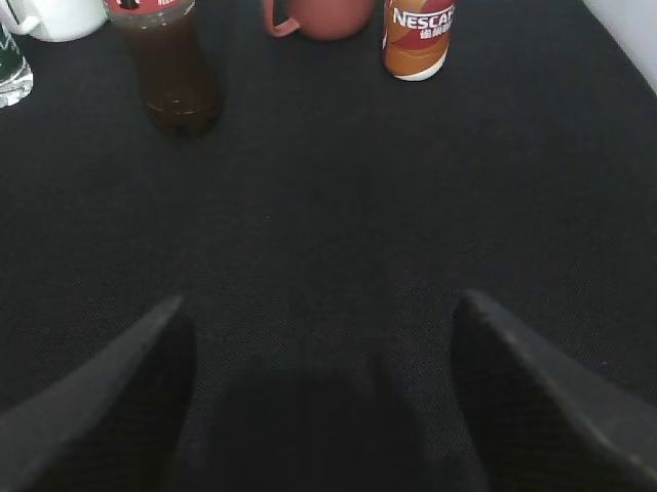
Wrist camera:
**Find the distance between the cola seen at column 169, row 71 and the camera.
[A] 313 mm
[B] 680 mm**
[A] 313 mm

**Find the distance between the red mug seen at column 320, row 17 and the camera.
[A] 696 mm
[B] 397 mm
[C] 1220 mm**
[B] 397 mm

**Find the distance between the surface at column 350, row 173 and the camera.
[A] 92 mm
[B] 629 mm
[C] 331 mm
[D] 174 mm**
[C] 331 mm

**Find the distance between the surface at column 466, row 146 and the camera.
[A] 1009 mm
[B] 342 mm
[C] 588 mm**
[B] 342 mm

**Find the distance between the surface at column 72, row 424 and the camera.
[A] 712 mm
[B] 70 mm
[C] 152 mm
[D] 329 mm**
[B] 70 mm

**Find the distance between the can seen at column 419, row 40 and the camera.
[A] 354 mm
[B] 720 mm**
[A] 354 mm

